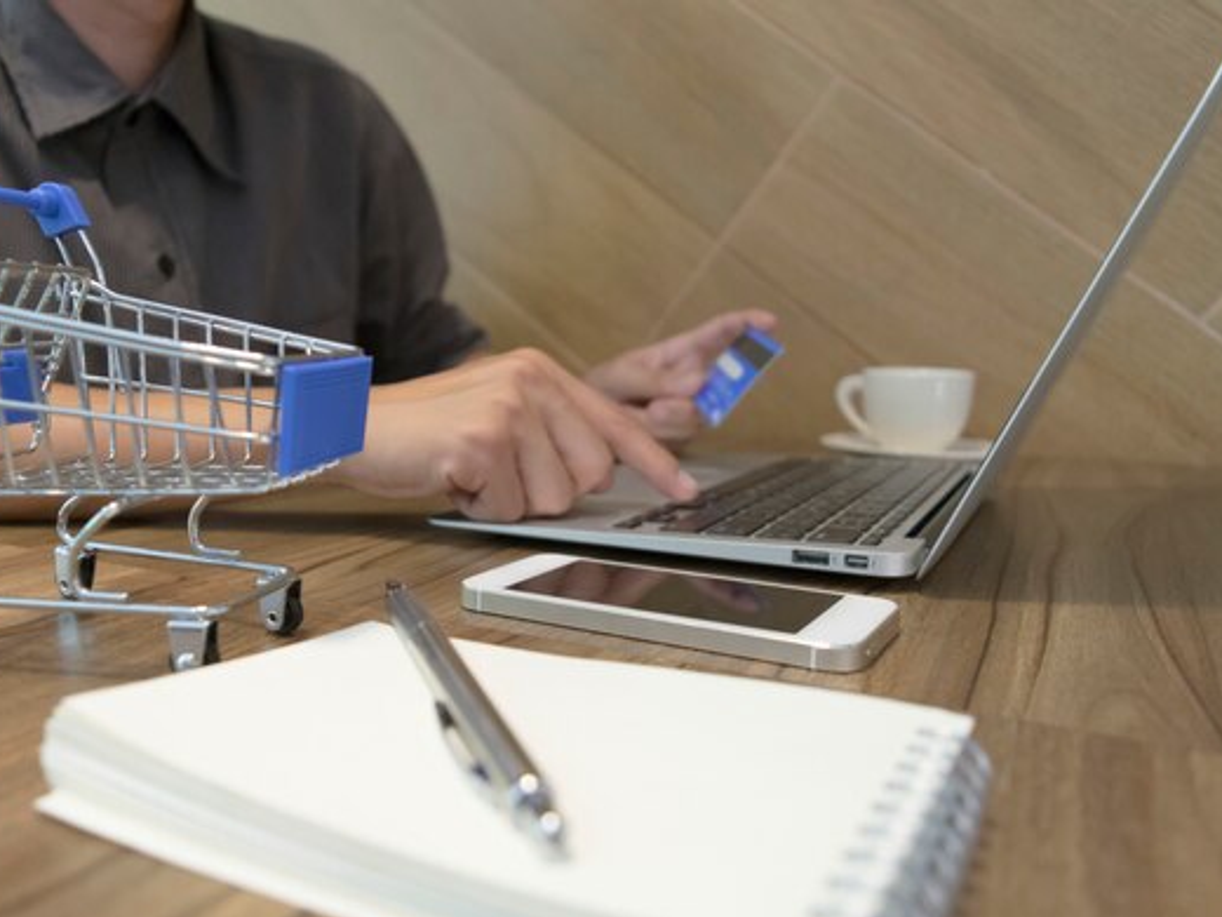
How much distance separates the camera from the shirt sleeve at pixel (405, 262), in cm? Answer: I'd estimate 91.8cm.
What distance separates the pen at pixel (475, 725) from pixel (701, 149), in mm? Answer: It's about 627mm.
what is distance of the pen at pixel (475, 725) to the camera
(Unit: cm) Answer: Roughly 33.3cm from the viewpoint.
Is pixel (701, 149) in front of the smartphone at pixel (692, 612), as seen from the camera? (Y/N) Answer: N
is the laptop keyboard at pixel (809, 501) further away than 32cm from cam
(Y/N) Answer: Y
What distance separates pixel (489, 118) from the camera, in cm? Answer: Roughly 95.3cm.
